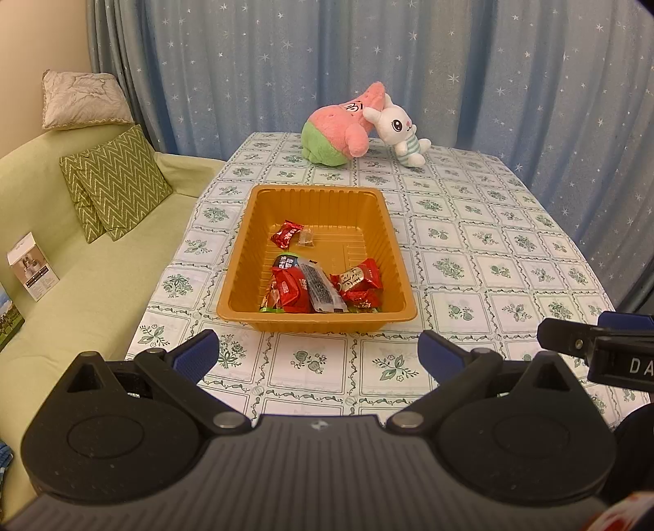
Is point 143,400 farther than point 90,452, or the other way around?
point 143,400

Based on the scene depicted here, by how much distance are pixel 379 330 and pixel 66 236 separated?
124.9 cm

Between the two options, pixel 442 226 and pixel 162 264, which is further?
pixel 162 264

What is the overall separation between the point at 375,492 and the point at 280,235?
1.480 feet

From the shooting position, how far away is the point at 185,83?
3.496 ft

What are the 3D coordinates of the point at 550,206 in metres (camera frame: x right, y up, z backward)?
(0.867, 0.192, -0.884)

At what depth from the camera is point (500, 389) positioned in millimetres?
79

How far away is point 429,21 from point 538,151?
57.1cm

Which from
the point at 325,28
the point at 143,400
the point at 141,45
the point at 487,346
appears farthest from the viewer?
the point at 141,45

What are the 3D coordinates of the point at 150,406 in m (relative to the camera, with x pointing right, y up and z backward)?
(-0.040, -0.035, -0.059)

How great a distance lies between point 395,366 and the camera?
33.4 centimetres

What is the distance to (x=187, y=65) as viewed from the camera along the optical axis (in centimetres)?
100.9

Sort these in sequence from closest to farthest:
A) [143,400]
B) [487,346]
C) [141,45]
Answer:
[143,400] → [487,346] → [141,45]

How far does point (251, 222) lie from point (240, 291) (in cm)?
11.8

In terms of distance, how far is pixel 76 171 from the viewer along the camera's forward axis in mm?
858

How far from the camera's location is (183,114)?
1170 millimetres

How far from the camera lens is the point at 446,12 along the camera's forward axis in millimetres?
579

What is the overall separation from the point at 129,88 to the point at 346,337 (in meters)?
1.449

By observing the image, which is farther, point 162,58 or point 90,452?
point 162,58

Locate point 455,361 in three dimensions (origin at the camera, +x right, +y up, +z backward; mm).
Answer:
(51, -38, -101)

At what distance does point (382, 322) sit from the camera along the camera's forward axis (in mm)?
307

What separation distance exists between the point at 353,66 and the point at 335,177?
47.3cm

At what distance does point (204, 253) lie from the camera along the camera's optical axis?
463 millimetres
